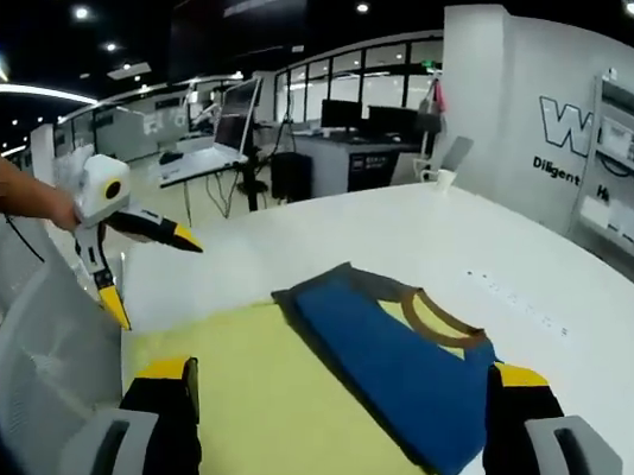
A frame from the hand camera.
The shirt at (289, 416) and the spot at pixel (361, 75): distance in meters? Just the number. 4.90
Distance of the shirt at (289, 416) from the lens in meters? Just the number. 0.20
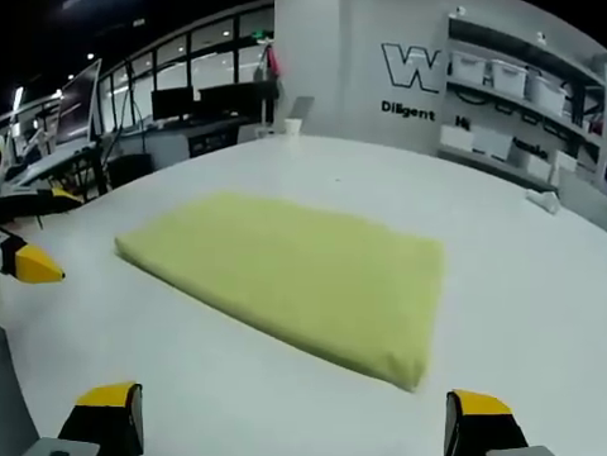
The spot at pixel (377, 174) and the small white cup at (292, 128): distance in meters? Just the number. 0.52
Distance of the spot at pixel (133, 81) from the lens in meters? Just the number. 4.26
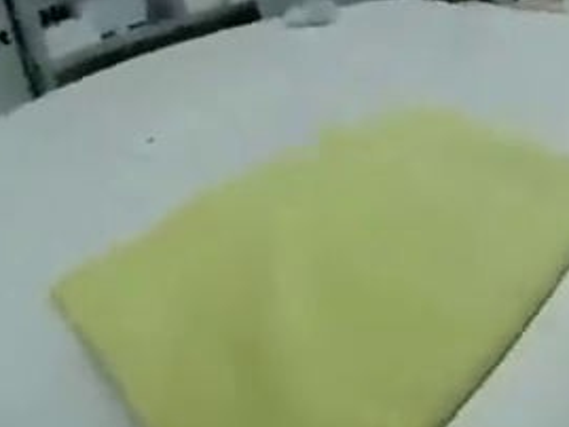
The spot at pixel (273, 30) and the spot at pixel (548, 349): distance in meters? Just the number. 0.96
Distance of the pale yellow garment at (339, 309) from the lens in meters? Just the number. 0.21
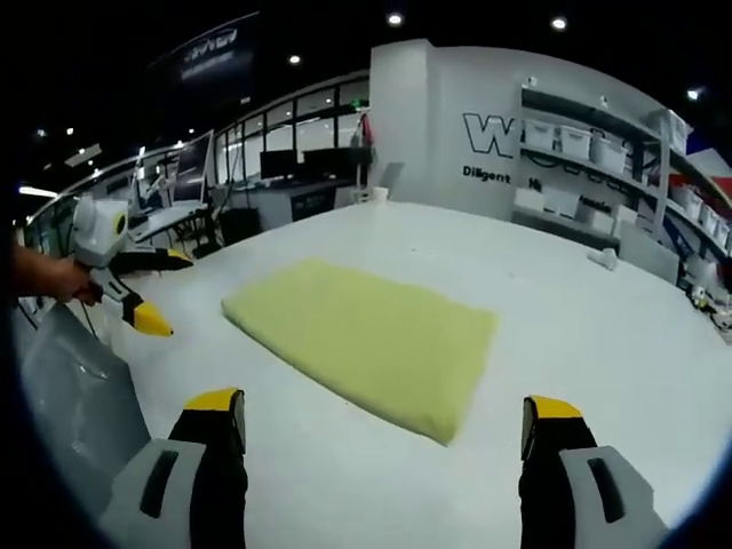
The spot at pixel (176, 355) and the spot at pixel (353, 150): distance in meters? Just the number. 2.69
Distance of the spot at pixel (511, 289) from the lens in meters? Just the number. 0.41
